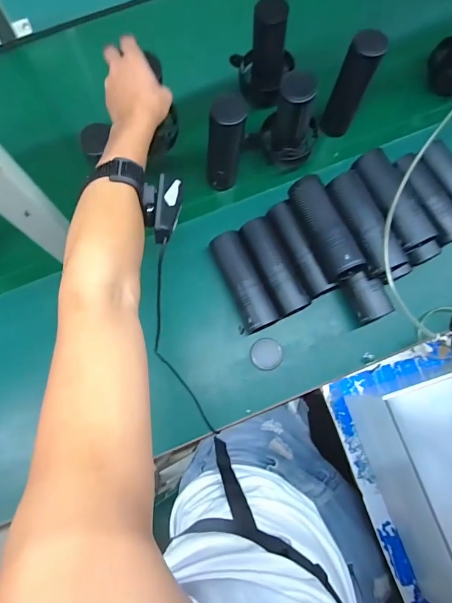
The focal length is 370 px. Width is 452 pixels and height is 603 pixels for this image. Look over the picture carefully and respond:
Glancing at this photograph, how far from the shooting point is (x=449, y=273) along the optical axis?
67.9 centimetres

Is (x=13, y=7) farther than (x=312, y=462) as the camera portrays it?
Yes

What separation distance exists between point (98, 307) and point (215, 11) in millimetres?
895

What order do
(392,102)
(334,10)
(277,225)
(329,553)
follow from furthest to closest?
(334,10) > (392,102) > (277,225) > (329,553)

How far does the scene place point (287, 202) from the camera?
609 millimetres

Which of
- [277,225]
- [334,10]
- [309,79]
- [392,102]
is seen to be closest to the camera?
[309,79]

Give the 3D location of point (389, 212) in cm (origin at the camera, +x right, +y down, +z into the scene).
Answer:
(23.4, -12.7, 54.4)

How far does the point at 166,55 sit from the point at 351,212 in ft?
2.21

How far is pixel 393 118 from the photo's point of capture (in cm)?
76.3

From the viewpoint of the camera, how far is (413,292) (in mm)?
722

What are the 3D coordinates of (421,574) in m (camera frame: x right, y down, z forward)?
(0.281, 0.394, 0.538)

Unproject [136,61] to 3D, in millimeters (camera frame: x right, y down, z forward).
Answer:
(-107, -284, 440)

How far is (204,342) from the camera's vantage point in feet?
2.06

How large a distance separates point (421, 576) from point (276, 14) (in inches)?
34.17

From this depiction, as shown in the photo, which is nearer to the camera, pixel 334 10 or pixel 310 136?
pixel 310 136

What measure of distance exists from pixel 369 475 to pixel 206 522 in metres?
0.28

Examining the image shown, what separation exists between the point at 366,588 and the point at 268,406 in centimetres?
29.0

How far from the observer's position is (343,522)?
57.2 centimetres

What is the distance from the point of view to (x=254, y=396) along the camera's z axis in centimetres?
60.1

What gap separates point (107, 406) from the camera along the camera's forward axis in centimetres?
23.9

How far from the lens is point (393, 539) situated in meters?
0.56

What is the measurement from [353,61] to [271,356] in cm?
47.6
